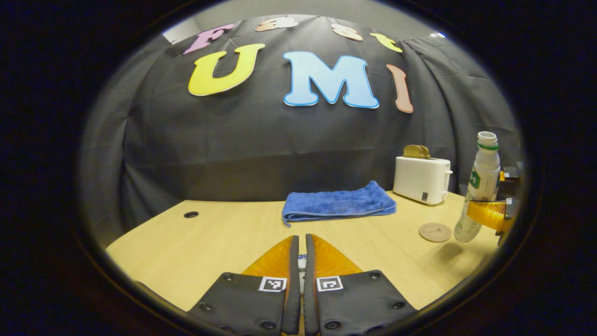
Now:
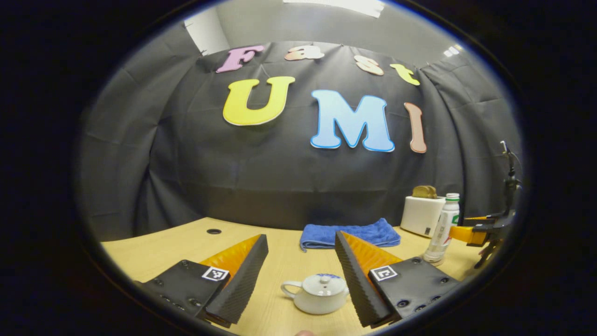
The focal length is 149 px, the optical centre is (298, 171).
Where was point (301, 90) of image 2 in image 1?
[272, 54]
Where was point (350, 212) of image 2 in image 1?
[336, 176]
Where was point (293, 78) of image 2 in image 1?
[262, 44]
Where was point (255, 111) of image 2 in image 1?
[222, 79]
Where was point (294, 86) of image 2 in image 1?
[264, 51]
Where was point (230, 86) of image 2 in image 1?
[196, 61]
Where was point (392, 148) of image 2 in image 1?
[376, 105]
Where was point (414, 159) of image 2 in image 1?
[402, 119]
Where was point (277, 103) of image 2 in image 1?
[245, 68]
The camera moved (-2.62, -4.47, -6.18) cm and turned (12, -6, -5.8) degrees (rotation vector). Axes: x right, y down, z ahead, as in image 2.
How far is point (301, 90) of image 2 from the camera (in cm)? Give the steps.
Match in image 1: (272, 54)
Lens distortion: too large to triangulate
Depth by eye ≈ 61.4 cm
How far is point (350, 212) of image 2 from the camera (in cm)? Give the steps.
Match in image 1: (336, 176)
Lens distortion: too large to triangulate
Depth by eye ≈ 57.8 cm
